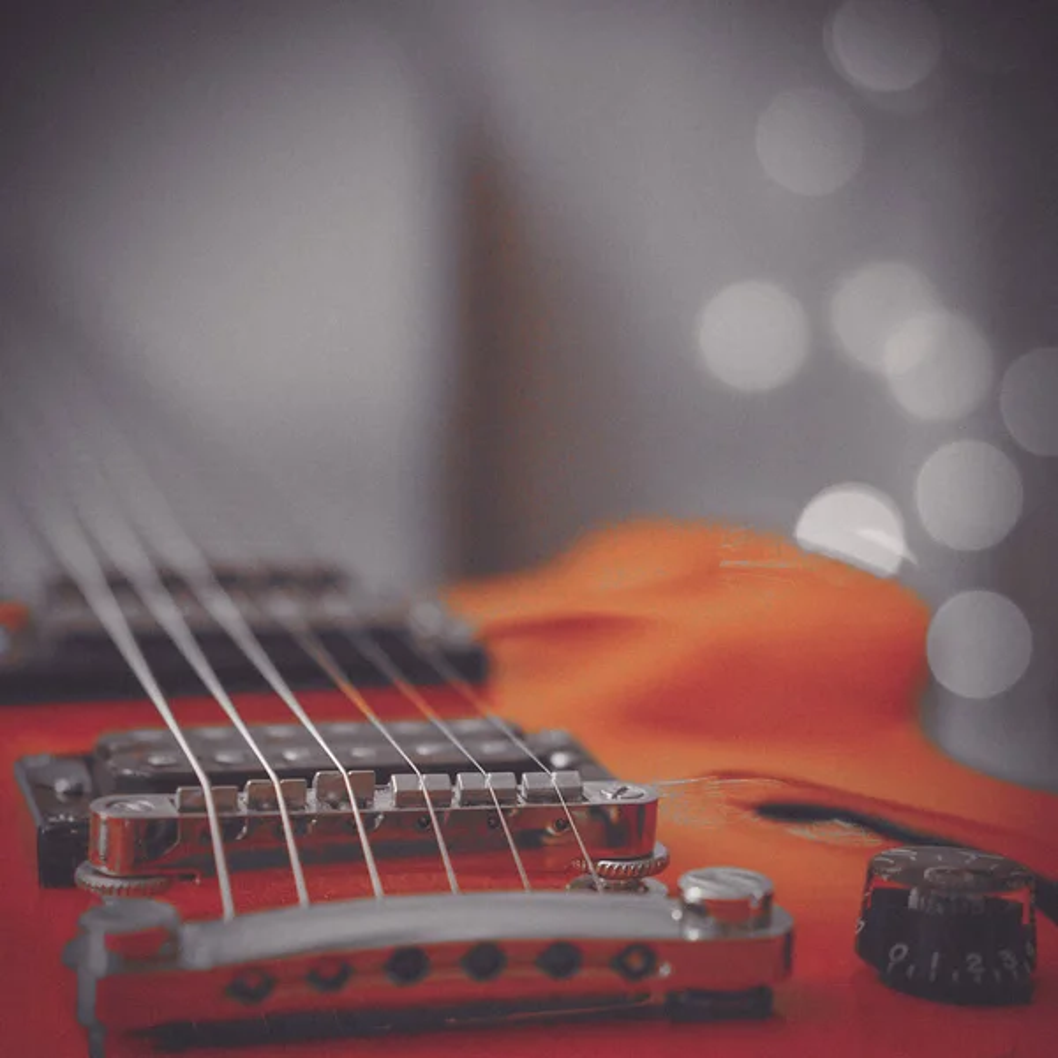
Judging by eye, the black volume knob is 11.2 inches from the camera.
Judging by eye, the surface at x=387, y=670 is 15.9 inches from the camera.
Judging by eye, the surface at x=489, y=662 is 16.5 inches from the camera.
Judging by eye, the surface at x=725, y=787 is 13.6 inches from the camera.
Judging by eye, the surface at x=438, y=646 is 16.4 inches from the camera.
The estimated distance from the surface at x=387, y=670 to the black volume knob @ x=949, y=924 is 6.0 inches.
